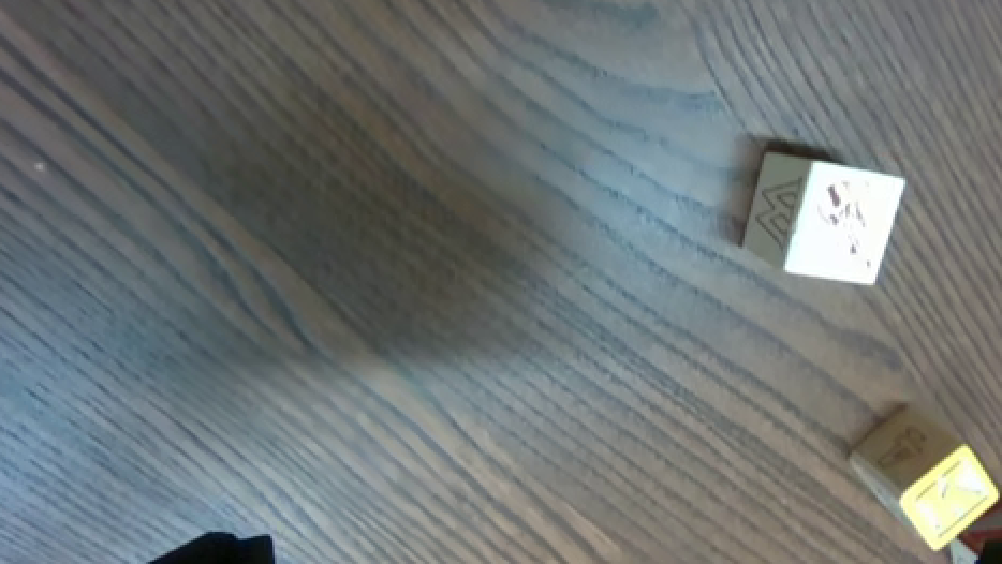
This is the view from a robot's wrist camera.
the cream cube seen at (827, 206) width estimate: 4 centimeters
